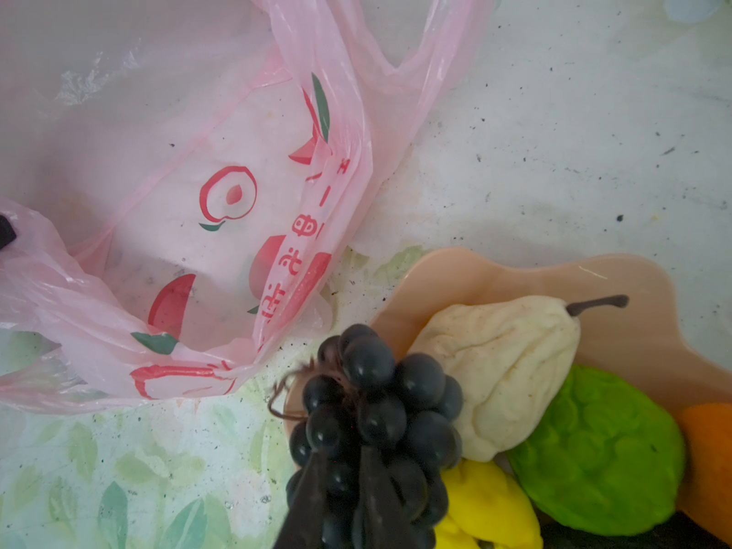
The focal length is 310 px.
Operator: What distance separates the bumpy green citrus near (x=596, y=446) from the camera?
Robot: 14.2cm
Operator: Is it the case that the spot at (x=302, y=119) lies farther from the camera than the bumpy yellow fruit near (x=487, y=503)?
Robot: yes
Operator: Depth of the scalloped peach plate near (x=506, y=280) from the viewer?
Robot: 17.8cm
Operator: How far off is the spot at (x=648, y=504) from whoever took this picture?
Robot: 13.6cm
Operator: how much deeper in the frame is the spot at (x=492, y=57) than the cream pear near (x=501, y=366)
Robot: 13.5cm
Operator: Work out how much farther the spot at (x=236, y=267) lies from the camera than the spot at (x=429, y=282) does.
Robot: 6.4cm
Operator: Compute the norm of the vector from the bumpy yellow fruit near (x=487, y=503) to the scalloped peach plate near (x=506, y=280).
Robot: 10.4cm
